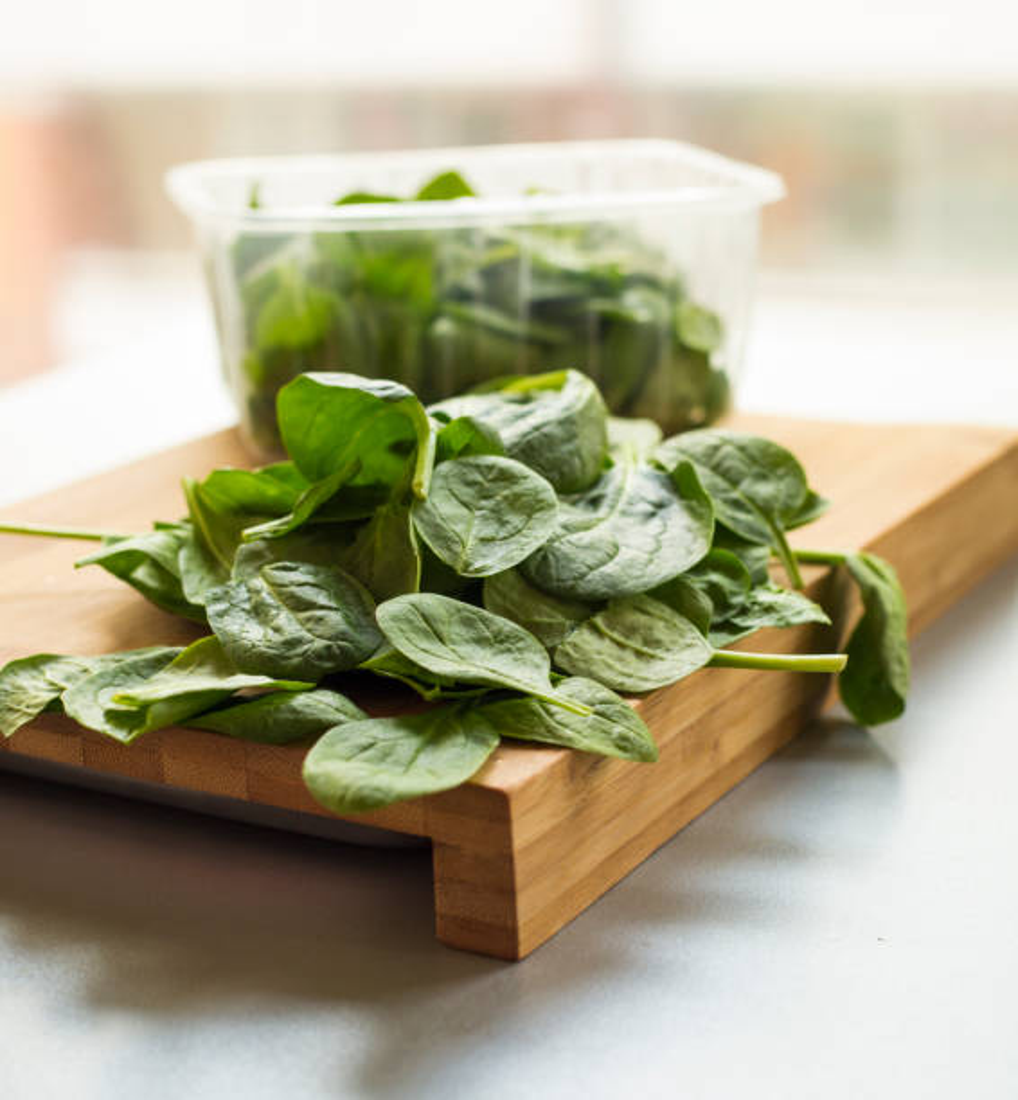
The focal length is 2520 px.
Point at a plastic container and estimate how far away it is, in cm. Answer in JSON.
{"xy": [486, 270], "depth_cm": 76.4}
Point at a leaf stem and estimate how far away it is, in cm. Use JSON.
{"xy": [779, 660], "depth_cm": 58.7}
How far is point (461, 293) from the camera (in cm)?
76.4
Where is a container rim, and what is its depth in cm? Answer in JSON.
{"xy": [468, 209], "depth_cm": 75.8}
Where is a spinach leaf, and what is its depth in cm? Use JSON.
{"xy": [468, 646], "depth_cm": 56.0}
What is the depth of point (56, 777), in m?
0.615
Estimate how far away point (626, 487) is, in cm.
61.8
